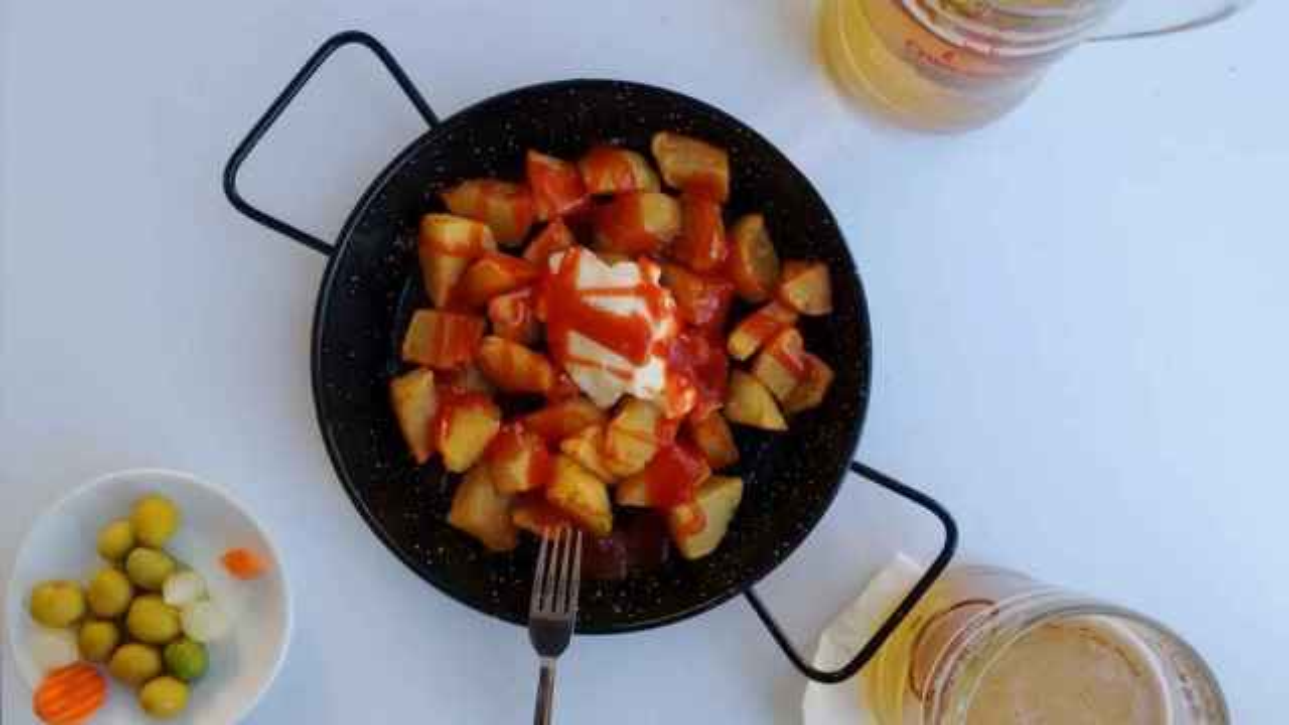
lens-to-point (925, 141) distance (m): 0.97
Euclidean the fork tine seen at (577, 578)–the pan rim seen at (331, 288) (m): 0.15
direct distance the black enamel pan seen at (393, 293)–the fried potato cube seen at (415, 409) (m): 0.06
the fried potato cube seen at (415, 409) range from camera (m): 0.93
camera range to the fork tine seen at (577, 578) (m): 0.91
point (1004, 55) camera depth (m): 0.89
